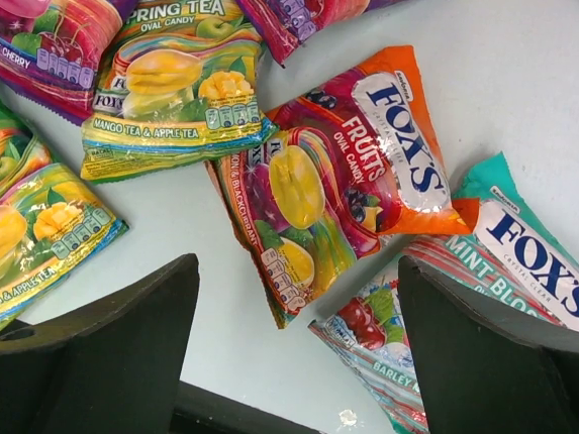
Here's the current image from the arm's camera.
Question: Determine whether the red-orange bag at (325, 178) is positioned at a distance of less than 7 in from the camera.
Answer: Nope

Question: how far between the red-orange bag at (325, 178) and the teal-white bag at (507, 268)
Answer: Approximately 4.8 in

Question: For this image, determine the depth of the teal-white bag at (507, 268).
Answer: Approximately 9.0 in

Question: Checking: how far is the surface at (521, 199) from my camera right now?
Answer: Approximately 10.1 in

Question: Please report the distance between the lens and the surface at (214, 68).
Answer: Approximately 9.3 in

